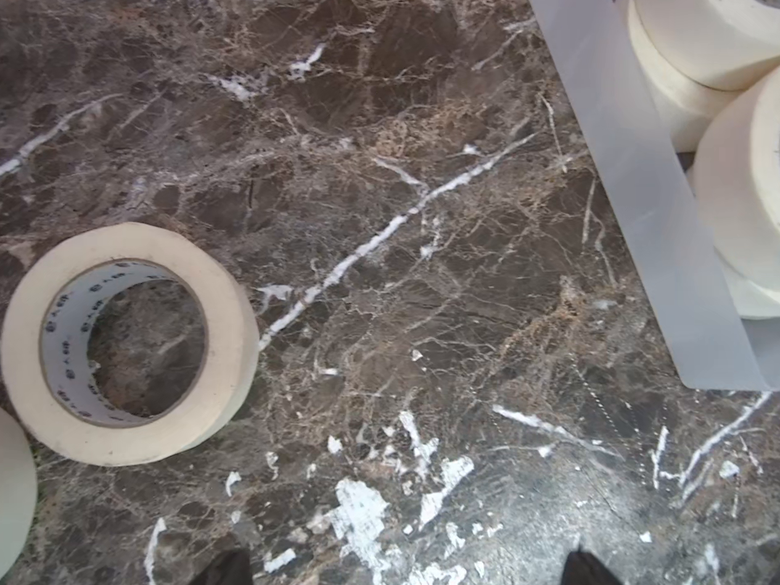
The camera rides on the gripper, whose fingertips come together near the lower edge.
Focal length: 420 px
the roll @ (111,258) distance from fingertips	0.205 m
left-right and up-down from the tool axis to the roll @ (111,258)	left: 0.148 m, up: 0.027 m
